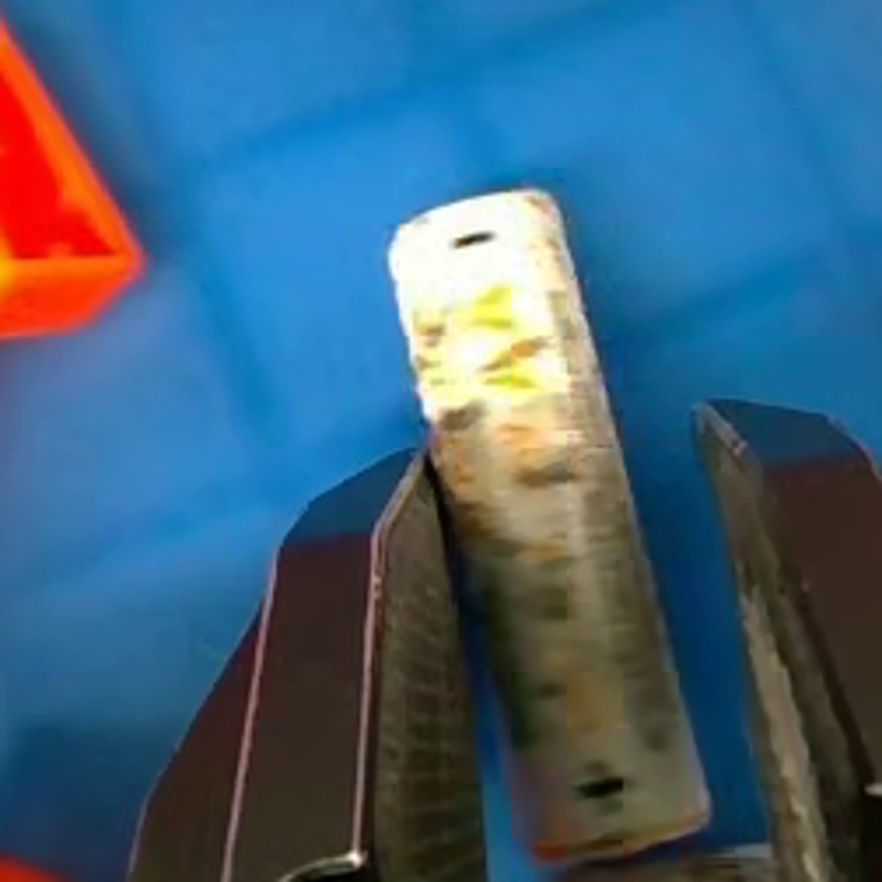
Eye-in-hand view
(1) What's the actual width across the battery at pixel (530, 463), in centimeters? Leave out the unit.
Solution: 1.3
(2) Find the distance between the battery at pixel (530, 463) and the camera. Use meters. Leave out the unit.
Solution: 0.103
